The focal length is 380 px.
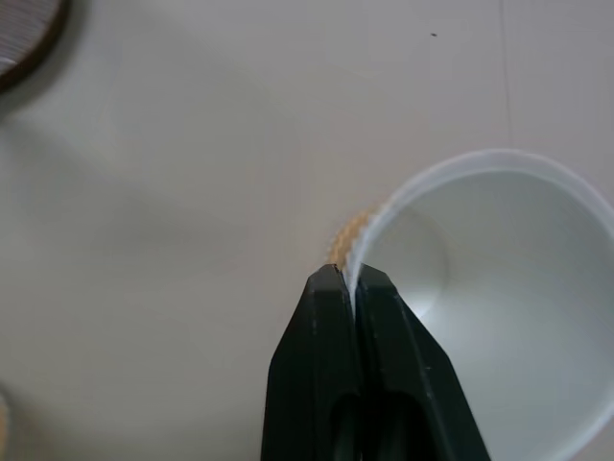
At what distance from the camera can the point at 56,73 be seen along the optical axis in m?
0.14

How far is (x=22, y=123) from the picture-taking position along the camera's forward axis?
0.14 m

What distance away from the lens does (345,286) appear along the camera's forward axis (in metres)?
0.08

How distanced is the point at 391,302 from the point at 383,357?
0.01m

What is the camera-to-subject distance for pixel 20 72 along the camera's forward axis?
138mm

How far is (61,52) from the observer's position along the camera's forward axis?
144mm

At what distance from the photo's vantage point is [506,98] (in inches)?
8.97

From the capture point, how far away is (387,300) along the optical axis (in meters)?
0.07

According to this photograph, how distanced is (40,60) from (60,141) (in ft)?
0.10

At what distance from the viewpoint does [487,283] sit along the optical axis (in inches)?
4.90

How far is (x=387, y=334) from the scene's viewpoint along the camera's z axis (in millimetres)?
64

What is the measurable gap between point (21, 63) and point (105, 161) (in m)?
0.04

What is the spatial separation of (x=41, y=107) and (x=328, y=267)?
0.428ft

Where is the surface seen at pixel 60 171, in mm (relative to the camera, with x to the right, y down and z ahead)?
(-92, -22, 143)

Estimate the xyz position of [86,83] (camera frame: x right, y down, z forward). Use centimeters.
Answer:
(-8.5, -5.8, 14.7)

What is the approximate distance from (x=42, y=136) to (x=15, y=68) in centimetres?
2.5

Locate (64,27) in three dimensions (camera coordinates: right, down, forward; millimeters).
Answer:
(-92, -78, 144)
